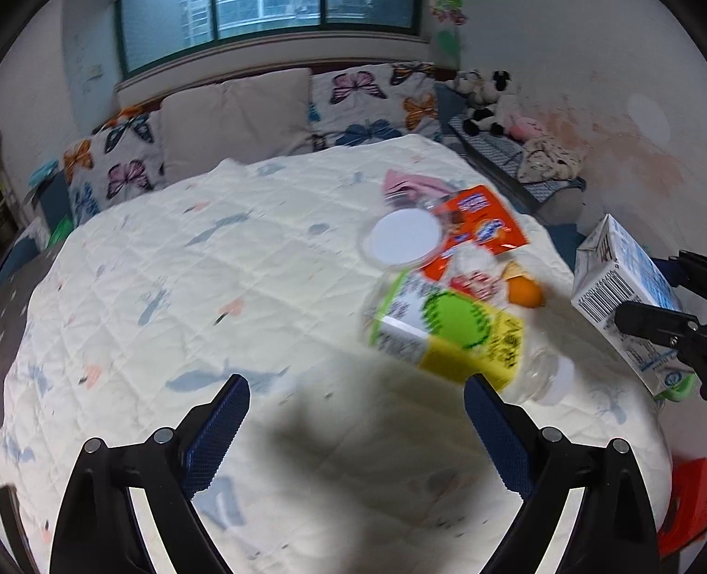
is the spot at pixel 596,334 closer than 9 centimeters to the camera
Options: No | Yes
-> No
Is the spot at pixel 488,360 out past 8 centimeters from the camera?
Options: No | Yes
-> Yes
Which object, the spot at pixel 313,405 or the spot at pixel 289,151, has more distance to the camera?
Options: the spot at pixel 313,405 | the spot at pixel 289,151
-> the spot at pixel 289,151
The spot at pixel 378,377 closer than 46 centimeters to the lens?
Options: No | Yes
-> Yes
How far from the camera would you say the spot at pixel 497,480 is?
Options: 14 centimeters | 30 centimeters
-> 14 centimeters
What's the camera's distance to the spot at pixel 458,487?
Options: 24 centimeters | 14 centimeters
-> 14 centimeters
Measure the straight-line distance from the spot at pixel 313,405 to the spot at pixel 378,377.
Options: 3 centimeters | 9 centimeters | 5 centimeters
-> 5 centimeters
